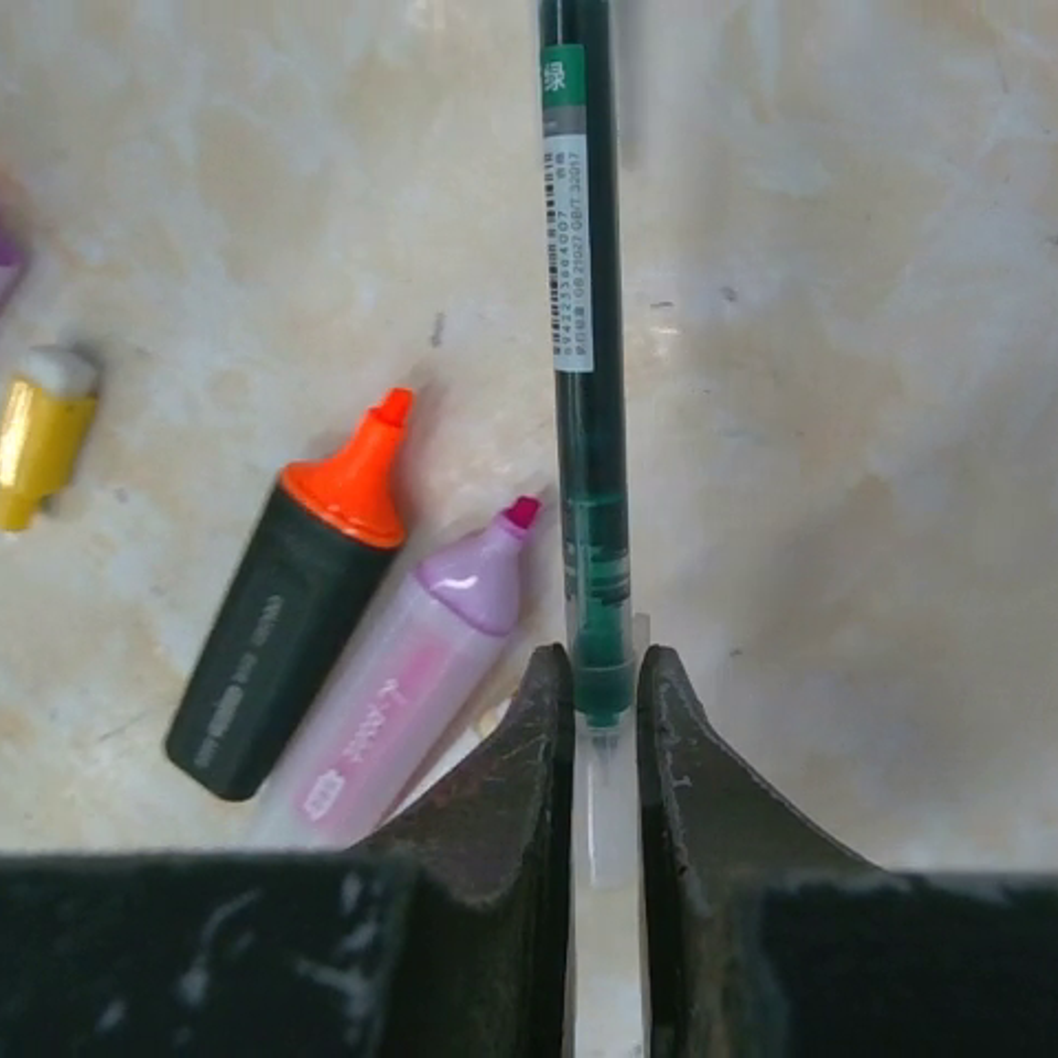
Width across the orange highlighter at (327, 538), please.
2.5 cm
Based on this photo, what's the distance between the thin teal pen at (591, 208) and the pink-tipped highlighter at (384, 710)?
10.8 cm
